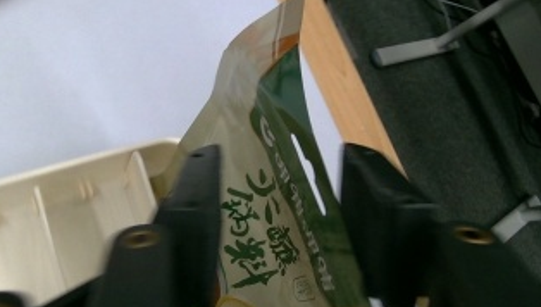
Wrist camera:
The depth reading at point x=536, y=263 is 5.0 ft.
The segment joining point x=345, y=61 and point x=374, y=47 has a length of 3.8 ft.
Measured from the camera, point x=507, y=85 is 5.9 ft away.
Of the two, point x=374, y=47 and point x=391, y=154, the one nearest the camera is point x=391, y=154.
